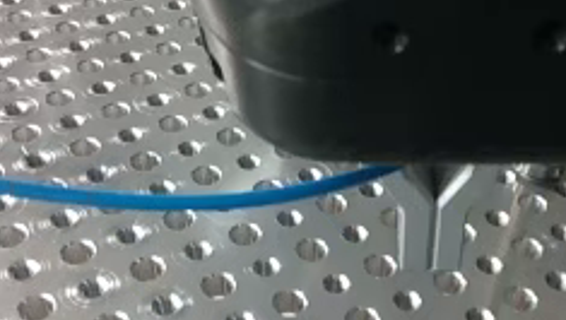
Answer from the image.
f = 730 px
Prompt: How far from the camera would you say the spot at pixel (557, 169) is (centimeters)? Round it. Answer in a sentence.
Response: The distance between the lens and the spot at pixel (557, 169) is 23 cm.

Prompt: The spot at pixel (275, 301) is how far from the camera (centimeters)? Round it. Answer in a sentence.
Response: The spot at pixel (275, 301) sits 19 cm from the camera.

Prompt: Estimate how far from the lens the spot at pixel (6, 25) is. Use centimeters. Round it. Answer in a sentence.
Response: The distance between the lens and the spot at pixel (6, 25) is 29 cm.

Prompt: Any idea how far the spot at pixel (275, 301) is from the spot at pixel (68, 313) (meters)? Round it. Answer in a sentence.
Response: The real-world distance between the spot at pixel (275, 301) and the spot at pixel (68, 313) is approximately 0.05 m.

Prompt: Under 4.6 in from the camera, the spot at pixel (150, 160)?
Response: no

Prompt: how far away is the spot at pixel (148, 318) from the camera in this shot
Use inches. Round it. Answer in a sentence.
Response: From the lens, the spot at pixel (148, 318) is about 7 in away.

